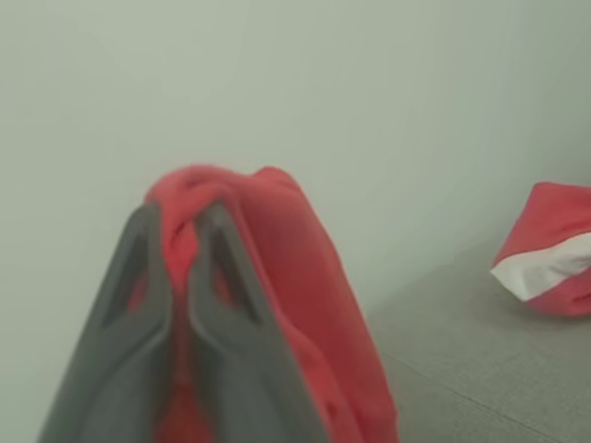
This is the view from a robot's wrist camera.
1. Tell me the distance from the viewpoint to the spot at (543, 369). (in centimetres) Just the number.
54.5
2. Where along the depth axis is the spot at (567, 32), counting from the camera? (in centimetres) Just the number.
99.8
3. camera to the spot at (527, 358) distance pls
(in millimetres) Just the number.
560
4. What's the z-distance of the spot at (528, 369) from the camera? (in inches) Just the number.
21.7
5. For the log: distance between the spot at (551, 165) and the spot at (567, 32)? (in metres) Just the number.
0.197
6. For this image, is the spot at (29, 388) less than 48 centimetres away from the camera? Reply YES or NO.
NO
